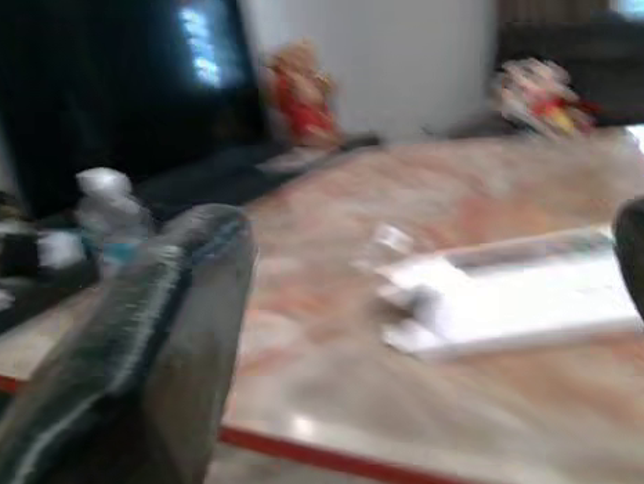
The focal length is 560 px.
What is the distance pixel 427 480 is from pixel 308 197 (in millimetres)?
635

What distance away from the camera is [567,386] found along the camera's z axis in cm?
32.2

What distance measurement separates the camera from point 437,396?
0.340 m

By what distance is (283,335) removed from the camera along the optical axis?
1.496ft

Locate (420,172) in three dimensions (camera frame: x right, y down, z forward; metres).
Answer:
(0.161, -0.114, 0.908)

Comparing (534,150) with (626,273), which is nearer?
(626,273)

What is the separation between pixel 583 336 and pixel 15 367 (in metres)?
0.459

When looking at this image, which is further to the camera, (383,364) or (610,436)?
(383,364)

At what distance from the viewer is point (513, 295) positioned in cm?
40.8

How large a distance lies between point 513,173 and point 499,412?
1.859 feet

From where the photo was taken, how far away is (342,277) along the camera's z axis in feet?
1.796

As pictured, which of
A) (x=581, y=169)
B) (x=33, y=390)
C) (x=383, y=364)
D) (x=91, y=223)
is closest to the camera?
(x=33, y=390)

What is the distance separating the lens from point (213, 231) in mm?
84

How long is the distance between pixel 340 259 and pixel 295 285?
0.067m

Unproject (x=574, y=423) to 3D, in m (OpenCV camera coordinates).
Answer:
(0.137, 0.099, 0.292)

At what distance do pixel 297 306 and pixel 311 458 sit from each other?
7.76 inches

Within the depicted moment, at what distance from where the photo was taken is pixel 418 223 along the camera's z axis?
0.663 m

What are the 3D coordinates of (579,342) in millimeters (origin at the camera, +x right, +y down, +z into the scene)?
(173, 67, 362)

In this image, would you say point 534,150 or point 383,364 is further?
point 534,150

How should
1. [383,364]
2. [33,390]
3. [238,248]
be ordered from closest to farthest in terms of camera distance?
1. [33,390]
2. [238,248]
3. [383,364]

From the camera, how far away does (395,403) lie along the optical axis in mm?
342

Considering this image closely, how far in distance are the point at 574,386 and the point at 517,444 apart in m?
0.061

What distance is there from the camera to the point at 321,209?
80.0 cm
